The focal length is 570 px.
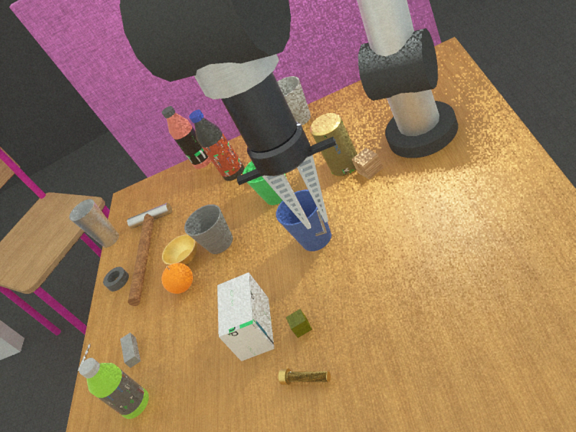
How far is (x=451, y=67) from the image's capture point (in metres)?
1.282

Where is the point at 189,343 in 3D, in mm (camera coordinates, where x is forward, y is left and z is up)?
(1047, 181, -235)

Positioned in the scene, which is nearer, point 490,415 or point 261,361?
point 490,415

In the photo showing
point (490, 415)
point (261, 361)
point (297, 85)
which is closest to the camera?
point (490, 415)

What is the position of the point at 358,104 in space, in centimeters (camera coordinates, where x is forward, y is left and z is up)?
(134.2, -16.6, 26.4)

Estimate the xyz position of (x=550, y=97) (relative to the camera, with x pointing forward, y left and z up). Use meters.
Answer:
(2.160, -0.996, 0.450)

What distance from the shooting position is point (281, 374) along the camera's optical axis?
88.4 centimetres

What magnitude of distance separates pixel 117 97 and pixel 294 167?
3.885 ft

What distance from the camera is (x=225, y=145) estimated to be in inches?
51.14

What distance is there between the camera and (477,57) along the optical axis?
8.291ft

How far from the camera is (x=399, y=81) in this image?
1.017 m

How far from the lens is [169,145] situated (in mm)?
1769

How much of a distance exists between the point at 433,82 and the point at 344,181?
0.869 feet

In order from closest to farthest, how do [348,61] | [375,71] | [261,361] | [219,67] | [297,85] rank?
[219,67], [261,361], [375,71], [297,85], [348,61]

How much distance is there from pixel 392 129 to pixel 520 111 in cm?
123.8

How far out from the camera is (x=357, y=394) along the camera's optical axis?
0.834m

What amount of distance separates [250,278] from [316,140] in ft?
1.046

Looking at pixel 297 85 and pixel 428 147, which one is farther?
pixel 297 85

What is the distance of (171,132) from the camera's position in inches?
54.14

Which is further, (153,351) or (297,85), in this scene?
(297,85)

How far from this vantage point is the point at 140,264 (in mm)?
1238

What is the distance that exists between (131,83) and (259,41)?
48.16 inches

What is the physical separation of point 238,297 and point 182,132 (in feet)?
1.845
